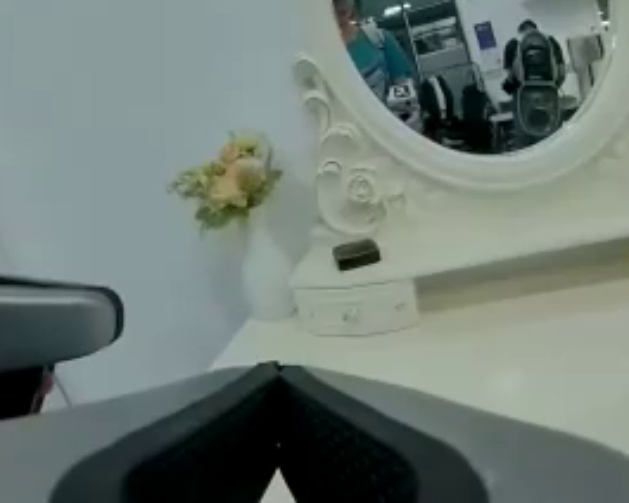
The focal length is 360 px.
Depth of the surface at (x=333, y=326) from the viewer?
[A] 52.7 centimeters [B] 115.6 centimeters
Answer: [A] 52.7 centimeters
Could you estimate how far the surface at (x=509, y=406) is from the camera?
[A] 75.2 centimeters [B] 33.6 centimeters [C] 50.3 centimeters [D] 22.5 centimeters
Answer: [B] 33.6 centimeters
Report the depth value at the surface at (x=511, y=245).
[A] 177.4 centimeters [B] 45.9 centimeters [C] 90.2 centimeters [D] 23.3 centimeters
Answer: [B] 45.9 centimeters
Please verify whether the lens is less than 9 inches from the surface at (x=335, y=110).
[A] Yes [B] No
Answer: [B] No
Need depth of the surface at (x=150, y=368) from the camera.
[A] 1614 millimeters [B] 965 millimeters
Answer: [B] 965 millimeters
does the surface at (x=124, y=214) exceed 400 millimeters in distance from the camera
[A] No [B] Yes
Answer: [B] Yes
